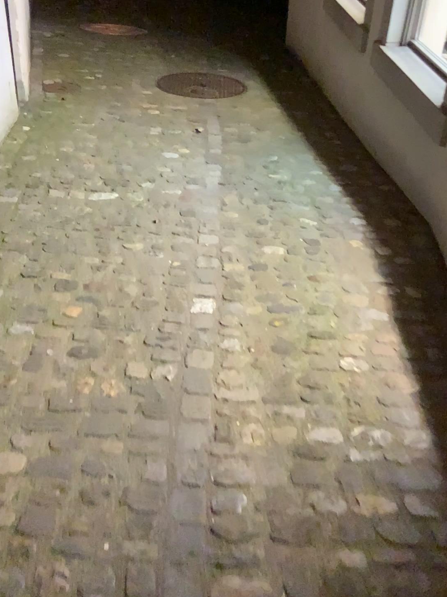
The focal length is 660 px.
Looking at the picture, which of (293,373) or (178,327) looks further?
(178,327)

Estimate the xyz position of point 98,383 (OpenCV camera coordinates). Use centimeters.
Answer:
(-36, 24, 192)

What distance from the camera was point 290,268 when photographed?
255cm

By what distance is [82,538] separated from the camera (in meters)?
1.46

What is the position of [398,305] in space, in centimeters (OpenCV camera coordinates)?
(62, 3, 232)

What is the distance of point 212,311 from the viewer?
227 centimetres

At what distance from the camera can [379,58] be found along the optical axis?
3.57m

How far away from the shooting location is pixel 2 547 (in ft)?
4.72

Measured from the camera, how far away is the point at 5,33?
11.9 feet

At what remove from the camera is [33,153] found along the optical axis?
3.49 meters

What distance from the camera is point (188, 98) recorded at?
4642mm

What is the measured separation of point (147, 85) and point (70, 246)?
8.63ft

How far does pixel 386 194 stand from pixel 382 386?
62.5 inches

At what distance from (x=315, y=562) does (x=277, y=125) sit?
10.7ft

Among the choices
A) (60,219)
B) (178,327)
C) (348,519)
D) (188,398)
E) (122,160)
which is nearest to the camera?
(348,519)

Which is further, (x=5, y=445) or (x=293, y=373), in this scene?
(x=293, y=373)

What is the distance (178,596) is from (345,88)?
3670 millimetres

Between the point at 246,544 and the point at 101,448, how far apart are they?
1.50 ft

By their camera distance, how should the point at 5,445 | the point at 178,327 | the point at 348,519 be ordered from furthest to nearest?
1. the point at 178,327
2. the point at 5,445
3. the point at 348,519

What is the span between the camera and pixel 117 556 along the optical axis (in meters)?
1.43

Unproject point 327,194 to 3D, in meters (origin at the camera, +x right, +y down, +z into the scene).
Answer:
(0.52, -0.52, 3.23)

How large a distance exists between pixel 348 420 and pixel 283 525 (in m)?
0.40

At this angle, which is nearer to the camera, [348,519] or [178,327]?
[348,519]
